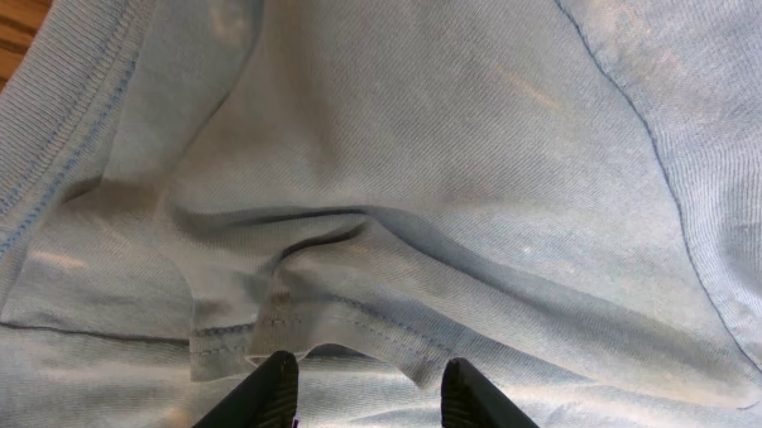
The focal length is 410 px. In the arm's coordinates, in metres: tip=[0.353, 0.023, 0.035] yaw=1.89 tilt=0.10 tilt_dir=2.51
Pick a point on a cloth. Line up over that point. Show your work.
Cloth: pixel (417, 183)
Going straight down, the gripper lands at: (360, 295)
Offset right in the picture ≈ 0.014 m
Offset up in the picture ≈ 0.037 m
Picture right, in the arm's axes = (cos(yaw), sin(yaw)) = (cos(1.89), sin(1.89)) = (-0.314, 0.949)
Picture up, in the arm's axes = (-sin(yaw), cos(yaw)) = (-0.949, -0.314)
Move = offset right · picture right + offset up · picture up = 0.014 · (-0.314, 0.949) + 0.037 · (-0.949, -0.314) = (-0.040, 0.002) m
Goal = tip + move = (0.353, 0.023) + (-0.040, 0.002) = (0.313, 0.025) m
Length of the move = √((-0.040)² + 0.002²) = 0.040 m
Lined up already (within 0.02 m)? 0.040 ≥ 0.02, so no
